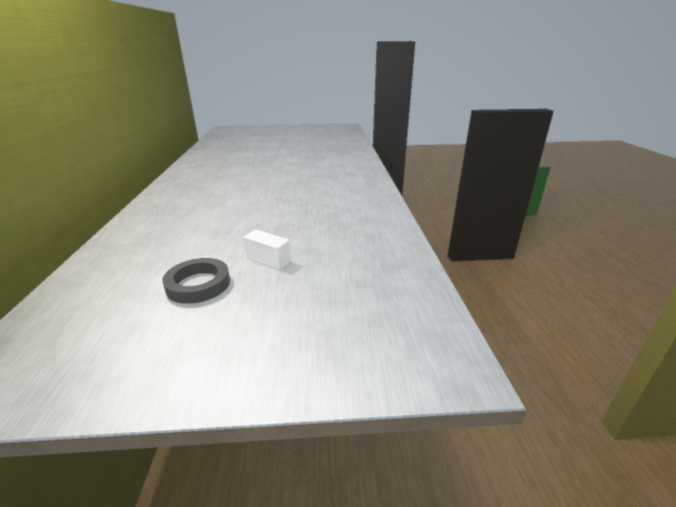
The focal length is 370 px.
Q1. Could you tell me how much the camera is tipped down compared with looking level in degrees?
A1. Approx. 30 deg.

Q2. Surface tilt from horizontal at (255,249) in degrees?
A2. Approx. 90 deg.

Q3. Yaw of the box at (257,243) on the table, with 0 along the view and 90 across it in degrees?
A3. Approx. 58 deg.

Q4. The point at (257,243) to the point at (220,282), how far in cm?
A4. Approx. 11 cm.

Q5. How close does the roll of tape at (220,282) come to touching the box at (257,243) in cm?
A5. Approx. 6 cm.

